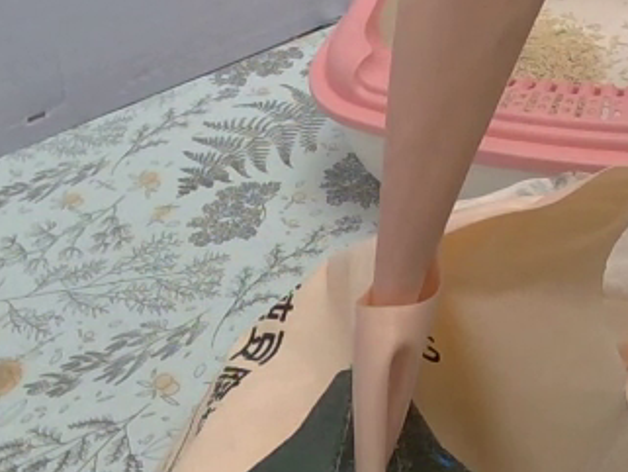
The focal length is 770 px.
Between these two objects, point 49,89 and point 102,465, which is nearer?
point 102,465

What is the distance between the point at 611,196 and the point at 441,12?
0.206 ft

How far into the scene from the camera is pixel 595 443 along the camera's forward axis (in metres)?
0.145

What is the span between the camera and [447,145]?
90 mm

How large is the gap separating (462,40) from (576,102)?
0.350 meters

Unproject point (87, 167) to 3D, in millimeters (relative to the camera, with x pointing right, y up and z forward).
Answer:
(-172, 51, 607)

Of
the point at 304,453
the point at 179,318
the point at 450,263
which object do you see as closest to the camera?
the point at 304,453

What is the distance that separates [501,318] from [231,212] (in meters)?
0.413

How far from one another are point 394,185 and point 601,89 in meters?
0.361

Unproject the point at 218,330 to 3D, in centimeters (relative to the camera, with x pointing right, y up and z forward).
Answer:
(-5.6, -5.6, 45.9)

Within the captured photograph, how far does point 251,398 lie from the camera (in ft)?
0.492

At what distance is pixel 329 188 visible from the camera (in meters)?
0.534

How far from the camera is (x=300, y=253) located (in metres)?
0.494

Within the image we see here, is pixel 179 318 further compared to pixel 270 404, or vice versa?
pixel 179 318

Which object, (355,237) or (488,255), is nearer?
(488,255)

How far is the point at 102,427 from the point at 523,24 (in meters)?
0.387

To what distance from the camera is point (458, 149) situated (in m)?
0.090

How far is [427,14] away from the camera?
0.084 meters

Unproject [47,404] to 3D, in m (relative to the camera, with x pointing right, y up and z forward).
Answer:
(-0.150, -0.096, 0.441)

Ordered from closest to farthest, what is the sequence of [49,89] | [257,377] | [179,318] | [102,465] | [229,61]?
[257,377] < [102,465] < [179,318] < [49,89] < [229,61]

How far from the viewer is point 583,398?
14.1 cm

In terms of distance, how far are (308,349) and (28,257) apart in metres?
0.439

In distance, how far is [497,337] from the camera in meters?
0.133
